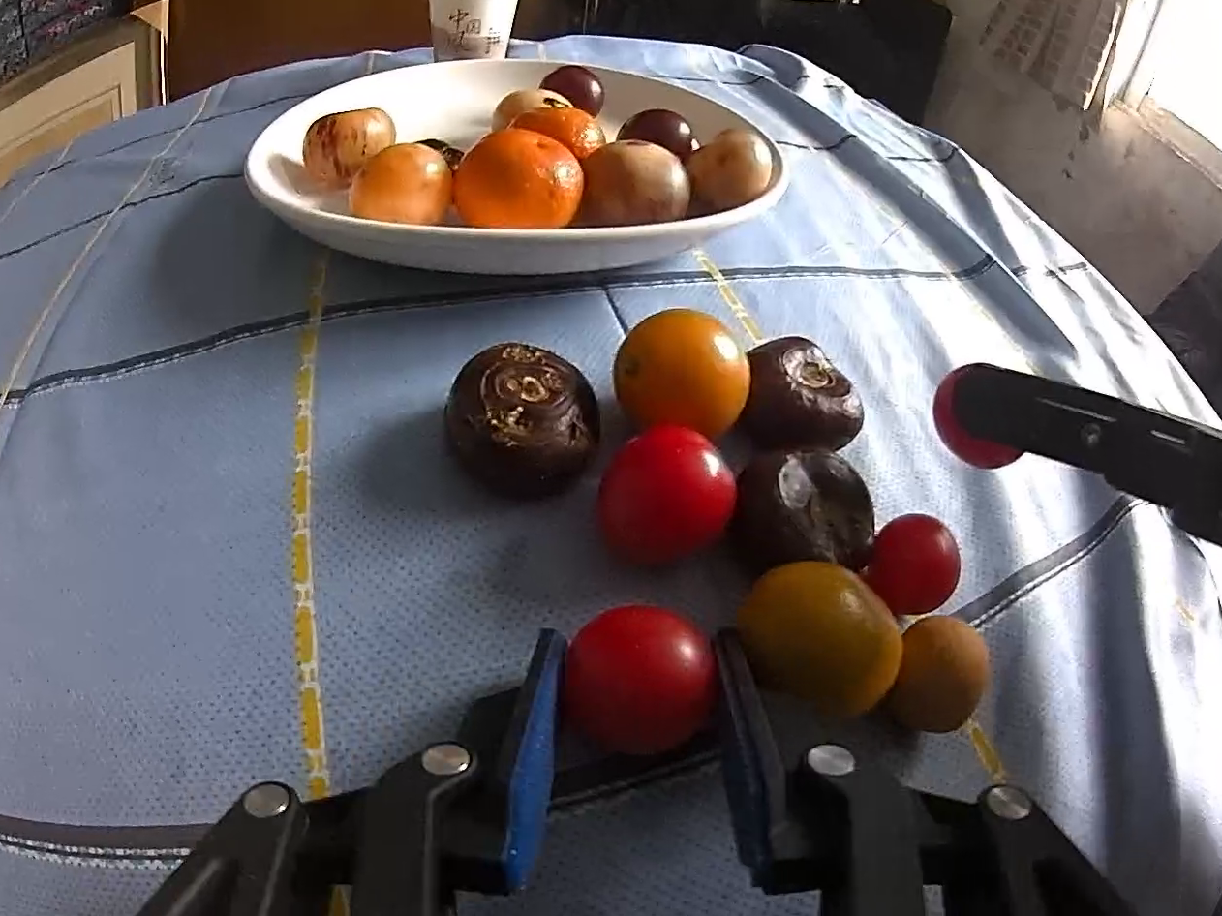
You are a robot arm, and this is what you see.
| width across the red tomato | 2.8 cm |
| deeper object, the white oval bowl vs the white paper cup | The white paper cup |
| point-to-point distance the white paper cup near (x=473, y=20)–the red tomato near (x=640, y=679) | 45.5 cm |
